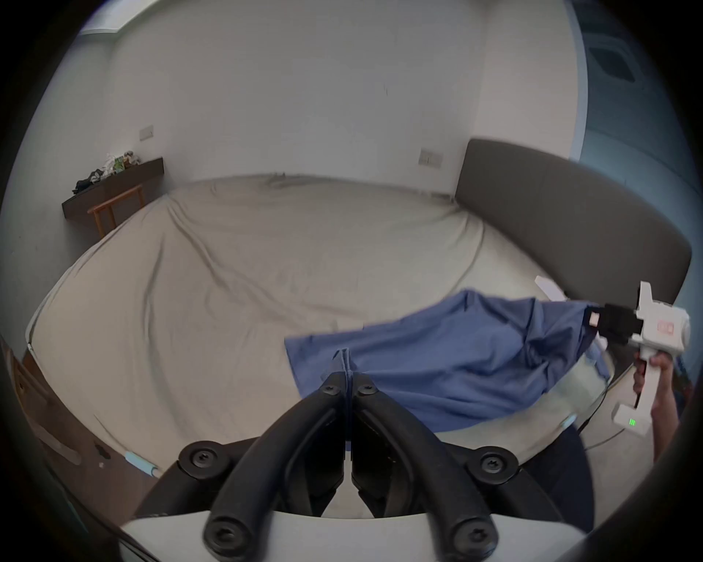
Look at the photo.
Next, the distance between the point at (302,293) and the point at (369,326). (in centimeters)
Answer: 13.7 cm.
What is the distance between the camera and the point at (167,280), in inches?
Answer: 13.3 in.
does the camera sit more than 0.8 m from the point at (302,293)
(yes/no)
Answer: No.
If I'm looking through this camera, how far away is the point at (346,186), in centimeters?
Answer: 111.0 cm.
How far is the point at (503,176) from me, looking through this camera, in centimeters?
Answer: 83.2 cm.
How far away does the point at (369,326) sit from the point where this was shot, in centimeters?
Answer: 32.7 cm.
